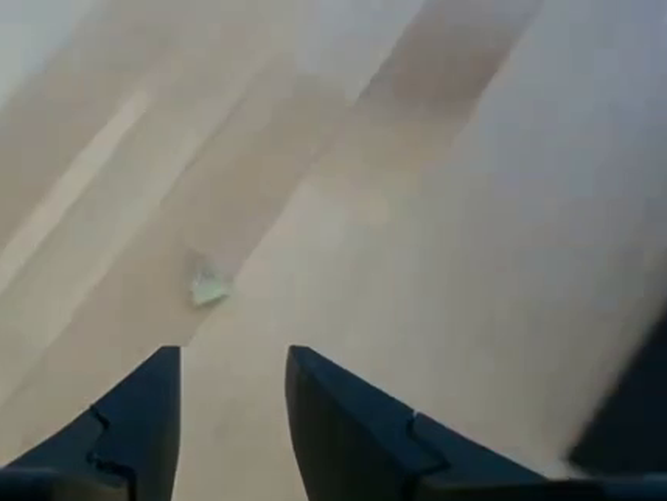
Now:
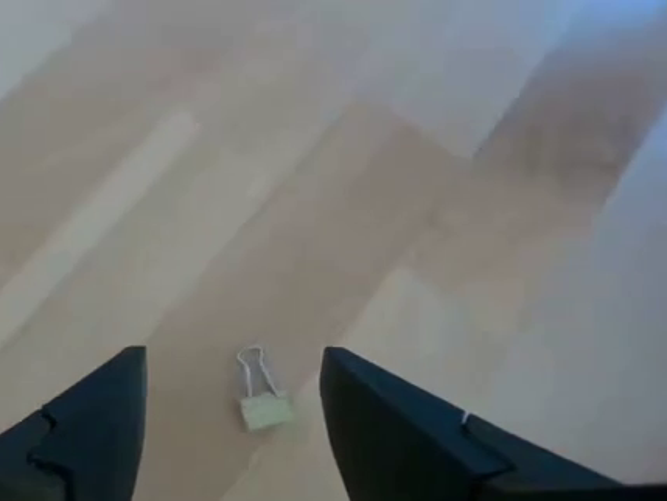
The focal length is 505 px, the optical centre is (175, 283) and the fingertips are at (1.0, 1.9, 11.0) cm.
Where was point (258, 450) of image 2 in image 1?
[203, 324]
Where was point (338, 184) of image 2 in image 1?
[252, 132]
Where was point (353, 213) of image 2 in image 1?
[264, 152]
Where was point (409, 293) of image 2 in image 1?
[308, 205]
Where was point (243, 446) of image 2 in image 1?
[191, 322]
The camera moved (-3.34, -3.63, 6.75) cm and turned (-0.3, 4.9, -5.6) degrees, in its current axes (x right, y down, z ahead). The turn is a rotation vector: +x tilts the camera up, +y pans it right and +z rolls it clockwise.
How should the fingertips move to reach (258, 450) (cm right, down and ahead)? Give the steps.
Same point in image 1: (203, 324)
Lens distortion: small
Corrected for the turn = (203, 324) rotated by (0.3, -4.9, 5.6) degrees = (156, 322)
Shift in y = 322 - 450 = -128 px
Pixels from centre = 322 - 283 = 39 px
Depth = (focal length · move down - pixels from centre · move ahead) / shift = (505 · (-3.63) - 39 · 6.75) / (-128) = (-1833.15 - 263.25) / (-128) = -2096.4 / (-128) = 16.4 cm
Right of the camera = (x - centre x) · depth / focal length = (258 - 175) · 16.4 / 505 = 2.7 cm
Down from the camera = (y - centre y) · depth / focal length = (450 - 283) · 16.4 / 505 = 5.4 cm
Offset = (right, down, depth) - fingertips = (2.7, 5.4, 16.4) - (1.0, 1.9, 11.0) = (1.7, 3.5, 5.4) cm
Would the fingertips close on that exact spot? no
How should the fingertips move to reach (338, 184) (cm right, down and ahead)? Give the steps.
Same point in image 1: (252, 132)
Lens distortion: small
Corrected for the turn = (252, 132) rotated by (0.3, -4.9, 5.6) degrees = (223, 137)
Shift in x = 223 - 338 = -115 px
Pixels from centre = 223 - 175 = 48 px
Depth = (focal length · move right - pixels from centre · move ahead) / shift = (505 · (-3.34) - 48 · 6.75) / (-115) = (-1686.7 - 324) / (-115) = -2010.7 / (-115) = 17.5 cm
Right of the camera = (x - centre x) · depth / focal length = (338 - 175) · 17.5 / 505 = 5.6 cm
Down from the camera = (y - centre y) · depth / focal length = (184 - 283) · 17.5 / 505 = -3.4 cm
Offset = (right, down, depth) - fingertips = (5.6, -3.4, 17.5) - (1.0, 1.9, 11.0) = (4.6, -5.3, 6.5) cm
Would the fingertips close on that exact spot? no
